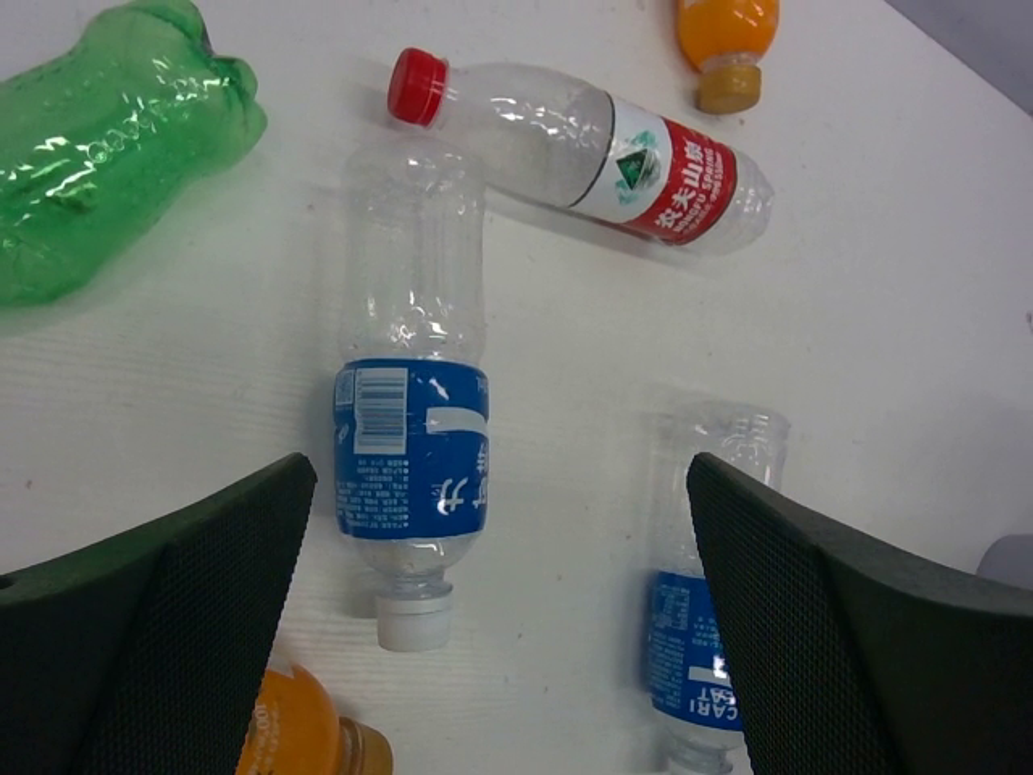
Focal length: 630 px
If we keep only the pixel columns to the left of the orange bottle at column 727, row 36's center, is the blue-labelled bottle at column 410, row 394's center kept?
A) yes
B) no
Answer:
A
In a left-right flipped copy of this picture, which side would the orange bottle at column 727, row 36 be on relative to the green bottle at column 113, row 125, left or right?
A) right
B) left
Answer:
B
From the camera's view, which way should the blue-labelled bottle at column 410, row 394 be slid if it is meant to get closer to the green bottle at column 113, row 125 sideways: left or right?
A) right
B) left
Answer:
B
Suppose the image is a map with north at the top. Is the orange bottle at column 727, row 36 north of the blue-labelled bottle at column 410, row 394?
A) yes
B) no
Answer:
A
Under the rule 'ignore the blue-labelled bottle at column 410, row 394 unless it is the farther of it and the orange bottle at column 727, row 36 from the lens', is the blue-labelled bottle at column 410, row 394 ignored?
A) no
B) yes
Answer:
B
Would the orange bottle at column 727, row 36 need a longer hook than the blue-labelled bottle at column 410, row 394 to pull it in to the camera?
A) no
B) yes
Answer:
B
